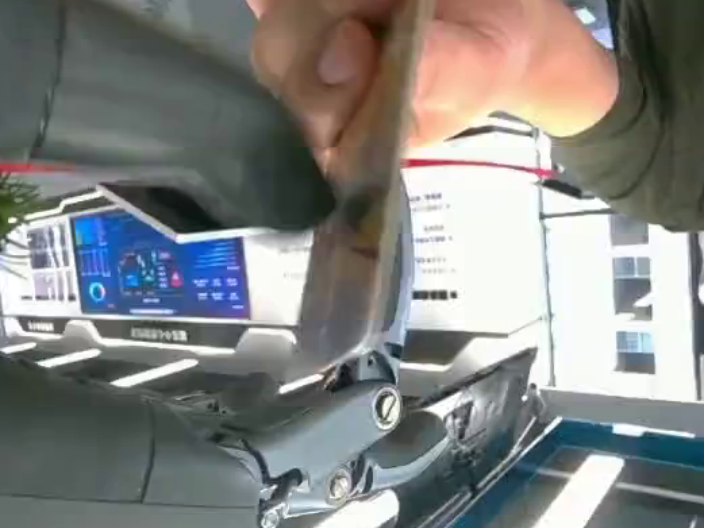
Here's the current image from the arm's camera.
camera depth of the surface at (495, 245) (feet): 16.5
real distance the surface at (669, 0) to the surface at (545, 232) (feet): 16.7
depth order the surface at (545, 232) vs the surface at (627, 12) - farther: surface at (545, 232)
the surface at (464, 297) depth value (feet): 17.3
